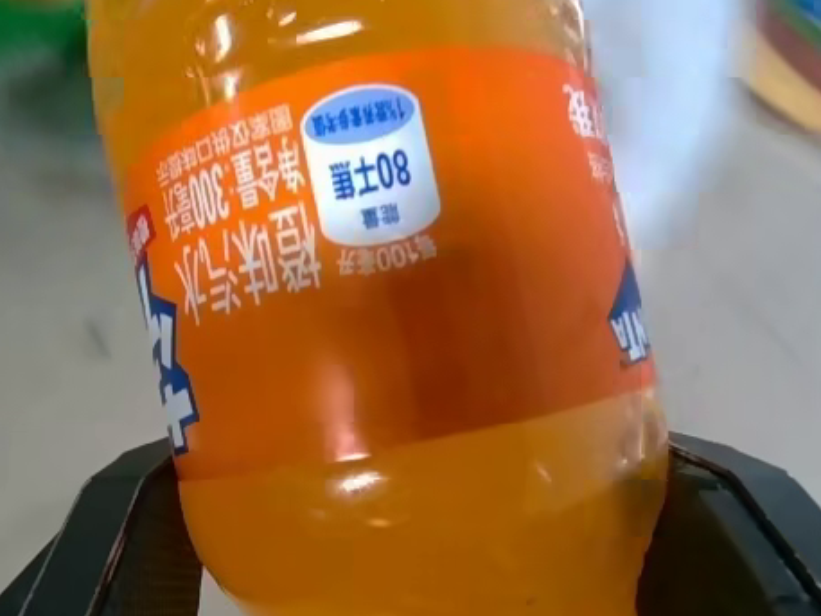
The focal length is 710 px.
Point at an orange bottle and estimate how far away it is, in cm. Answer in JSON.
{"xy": [360, 155], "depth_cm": 6.5}
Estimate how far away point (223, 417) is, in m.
0.071
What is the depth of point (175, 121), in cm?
7.1
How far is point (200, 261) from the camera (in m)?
0.070
